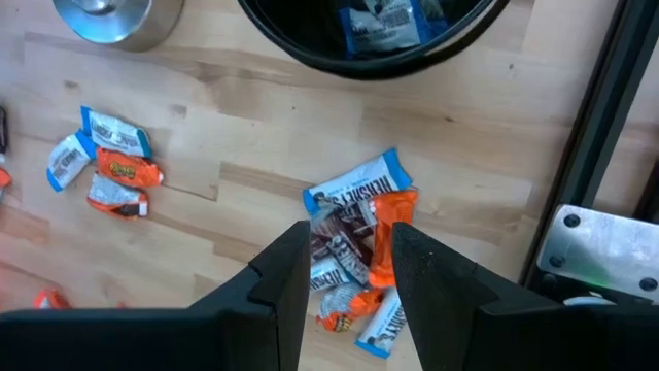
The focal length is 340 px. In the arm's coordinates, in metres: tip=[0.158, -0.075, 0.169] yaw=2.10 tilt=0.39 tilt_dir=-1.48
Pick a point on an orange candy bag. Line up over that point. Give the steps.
Orange candy bag: at (131, 170)
Going straight down, the gripper lands at: (418, 166)
Error right in the image: about -0.283 m
Error up in the image: about -0.015 m
Image right, in the arm's axes = (cos(yaw), sin(yaw)) = (cos(2.10), sin(2.10)) = (-0.505, 0.863)
Image up, in the arm's axes = (-sin(yaw), cos(yaw)) = (-0.863, -0.505)
Move = error right * image right + error up * image up = -0.283 * (-0.505, 0.863) + (-0.015) * (-0.863, -0.505) = (0.156, -0.237) m
Target = tip + move = (0.158, -0.075) + (0.156, -0.237) = (0.314, -0.312) m
Length of the move = sqrt(0.156^2 + (-0.237)^2) = 0.284 m
Lined up already (within 0.02 m)? 0.284 >= 0.02, so no
